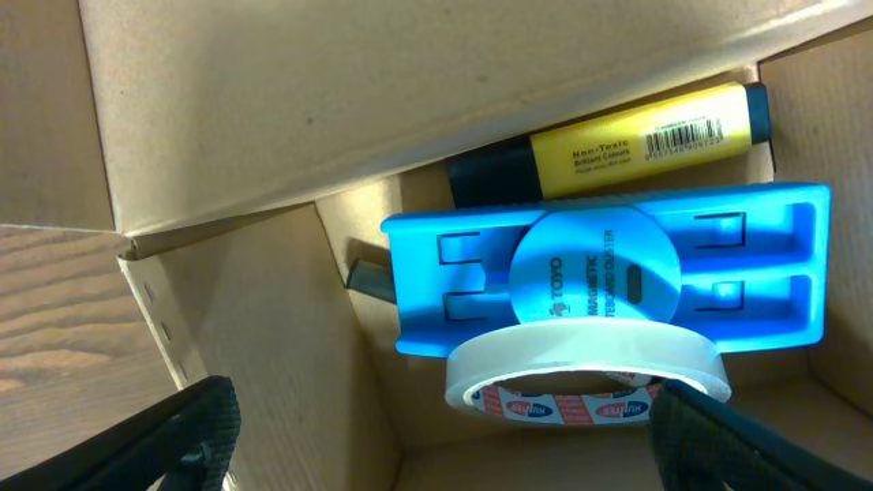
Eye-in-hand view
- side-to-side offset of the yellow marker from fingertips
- Right: 7.1 cm
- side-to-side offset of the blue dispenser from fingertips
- Right: 5.4 cm
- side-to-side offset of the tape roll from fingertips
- Right: 3.9 cm
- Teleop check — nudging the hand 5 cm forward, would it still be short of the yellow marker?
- Yes
